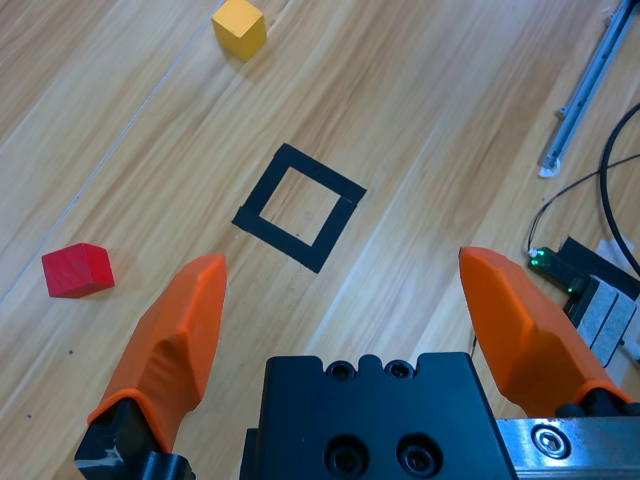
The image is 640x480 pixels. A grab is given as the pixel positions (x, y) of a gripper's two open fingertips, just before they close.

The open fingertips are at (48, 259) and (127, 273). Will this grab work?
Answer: Yes

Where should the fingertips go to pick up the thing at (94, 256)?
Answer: [[78, 239], [95, 307]]

